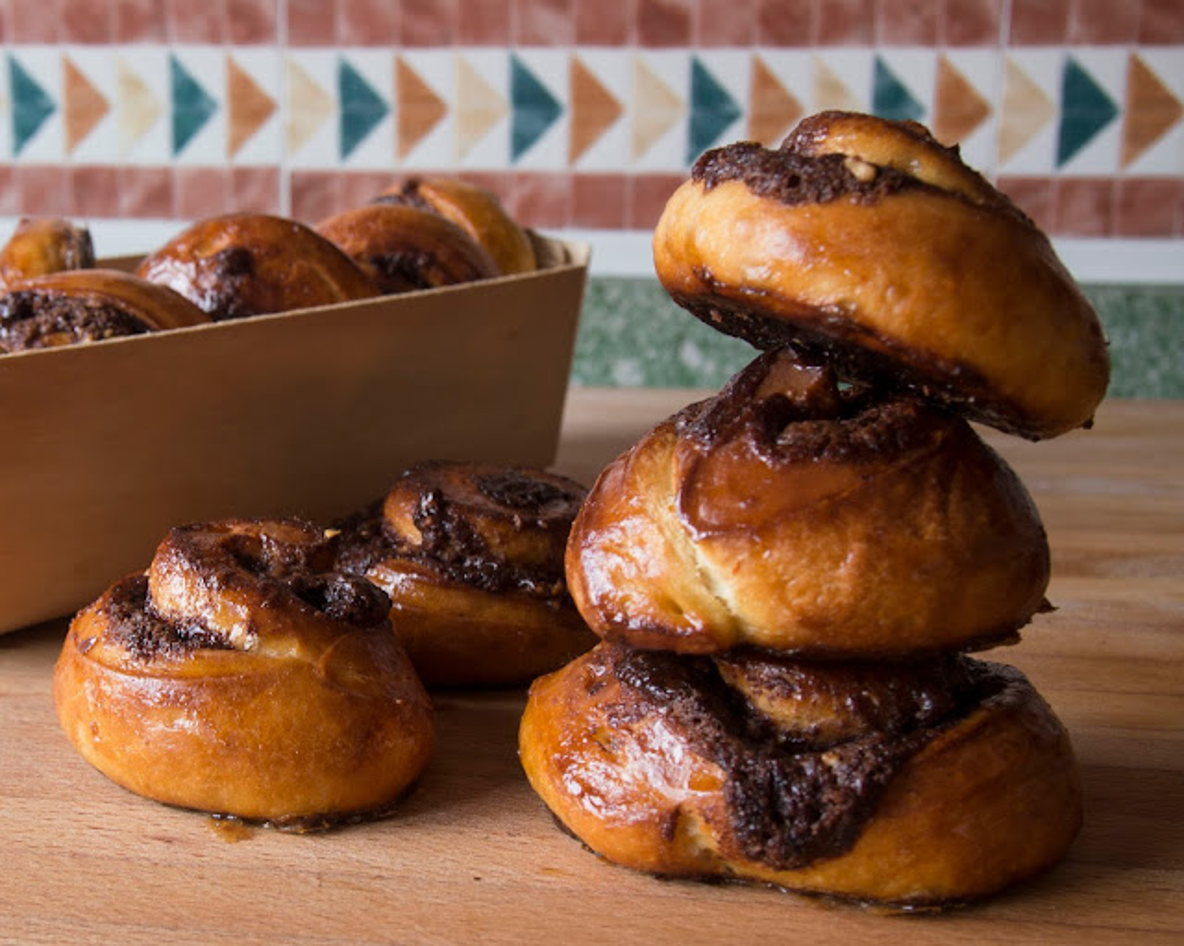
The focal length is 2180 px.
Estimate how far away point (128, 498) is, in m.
0.507
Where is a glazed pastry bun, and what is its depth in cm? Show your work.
Pixel: (809, 772)
Endpoints: (520, 745), (1081, 806)
Span in pixels = sqrt((1081 - 520)**2 + (806 - 745)**2) = 564 px
True span ~ 10.0 cm
Distance from the camera = focal length * true span / span in pixels = 2180 * 10.0 / 564 = 38.7 cm
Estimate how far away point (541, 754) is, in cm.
41.1
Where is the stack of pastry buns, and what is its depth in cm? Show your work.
Pixel: (831, 541)
Endpoints: (776, 880), (898, 124)
Span in pixels = sqrt((898 - 776)**2 + (880 - 124)**2) = 766 px
True span ~ 13.3 cm
Distance from the camera = focal length * true span / span in pixels = 2180 * 13.3 / 766 = 37.9 cm
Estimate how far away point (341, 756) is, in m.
0.404
